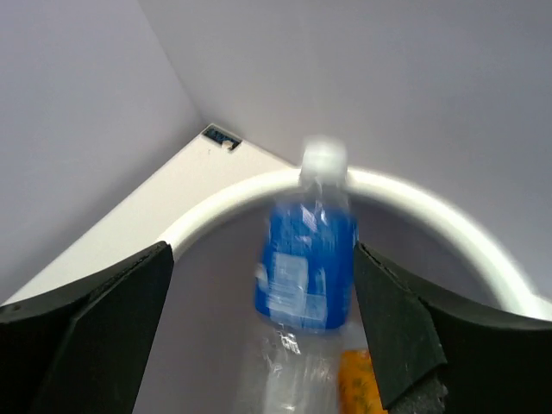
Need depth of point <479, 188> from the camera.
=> 363 millimeters, roughly.
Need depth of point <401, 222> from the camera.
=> 228 millimeters, roughly.
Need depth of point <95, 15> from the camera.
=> 553 millimeters, roughly.
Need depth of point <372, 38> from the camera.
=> 324 millimeters, roughly.
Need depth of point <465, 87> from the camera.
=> 293 millimeters, roughly.
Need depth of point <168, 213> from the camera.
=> 649 millimeters, roughly.
